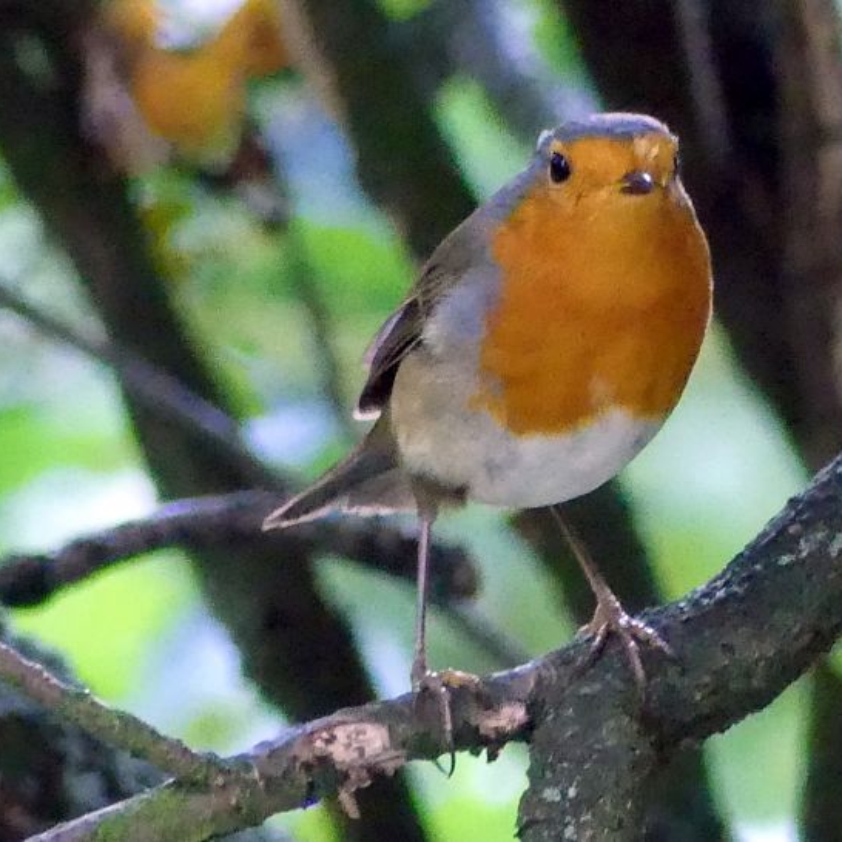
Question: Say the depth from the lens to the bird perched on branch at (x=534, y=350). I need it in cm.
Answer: 55.9cm

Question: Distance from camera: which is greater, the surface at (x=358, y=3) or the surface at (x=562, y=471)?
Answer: the surface at (x=358, y=3)

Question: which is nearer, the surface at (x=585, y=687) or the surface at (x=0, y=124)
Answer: the surface at (x=585, y=687)

